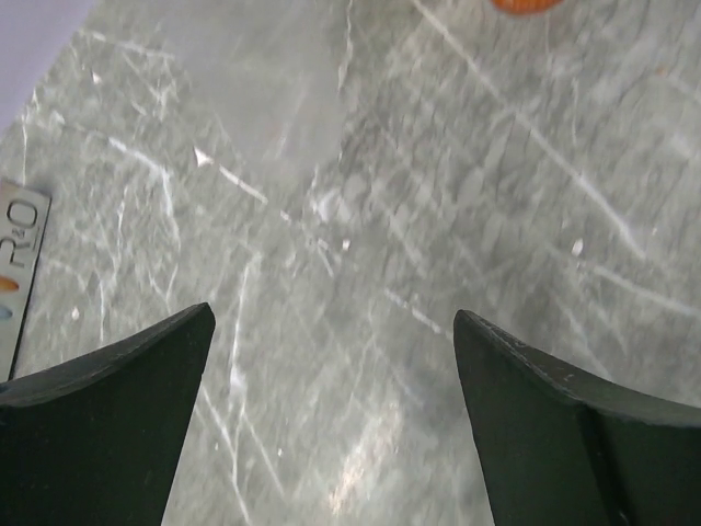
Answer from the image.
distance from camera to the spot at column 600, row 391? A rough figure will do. In this image, the depth of the spot at column 600, row 391 is roughly 8 cm.
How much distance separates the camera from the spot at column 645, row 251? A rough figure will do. From the viewpoint of this photo, the spot at column 645, row 251 is 23 cm away.
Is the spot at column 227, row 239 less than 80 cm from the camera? Yes.
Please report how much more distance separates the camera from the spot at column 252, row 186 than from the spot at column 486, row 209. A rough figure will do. Seen from the camera, the spot at column 252, row 186 lies further off than the spot at column 486, row 209 by about 7 cm.
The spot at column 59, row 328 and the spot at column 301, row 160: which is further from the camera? Of the spot at column 59, row 328 and the spot at column 301, row 160, the one sitting further away is the spot at column 59, row 328.
